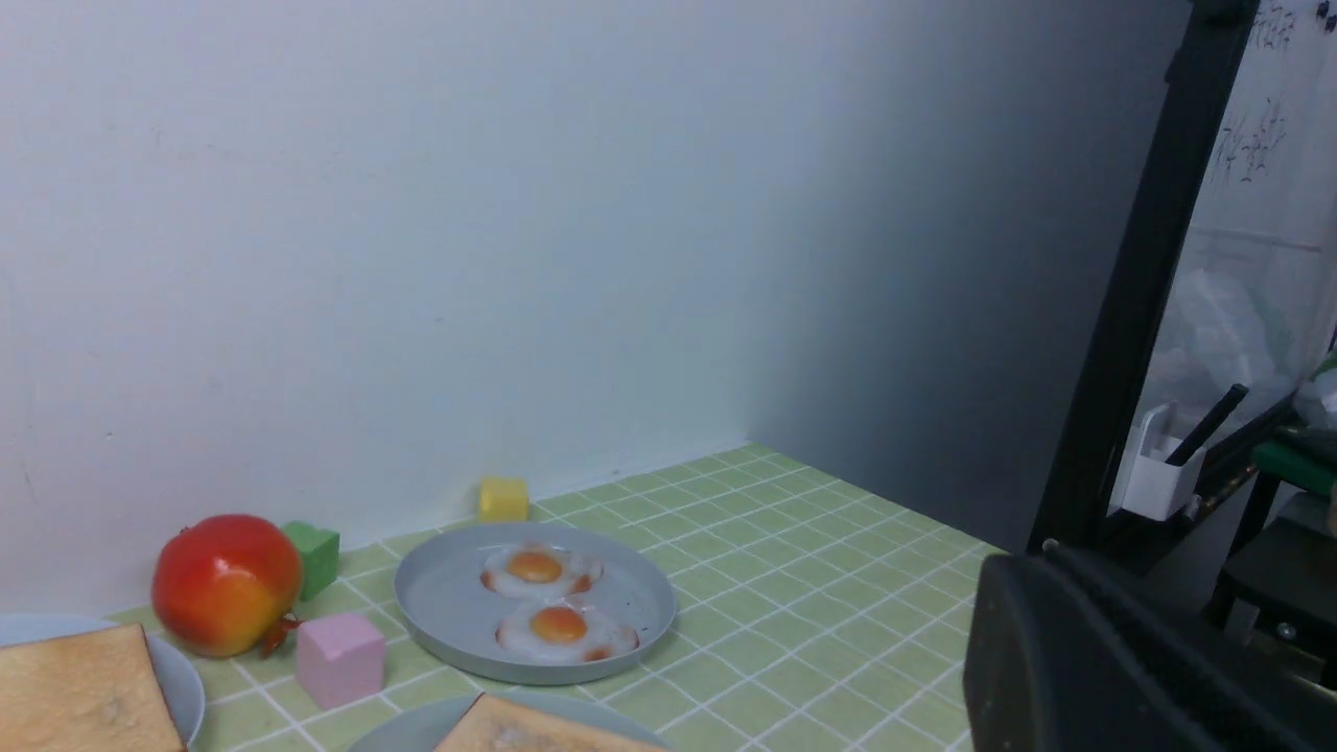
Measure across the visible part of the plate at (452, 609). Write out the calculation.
Real span ≈ 19.3 cm
Opposite edges: (398, 603), (676, 603)
Span in the image = 676 - 398 = 278 px
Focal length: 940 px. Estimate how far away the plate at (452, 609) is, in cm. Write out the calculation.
Distance from the camera = focal length * real span / span in the image = 940 * 19.3 / 278 = 65.3 cm
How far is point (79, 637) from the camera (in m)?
0.46
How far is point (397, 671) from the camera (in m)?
0.58
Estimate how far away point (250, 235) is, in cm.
57.6
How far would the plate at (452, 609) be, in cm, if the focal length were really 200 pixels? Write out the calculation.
Distance from the camera = focal length * real span / span in the image = 200 * 19.3 / 278 = 13.9 cm
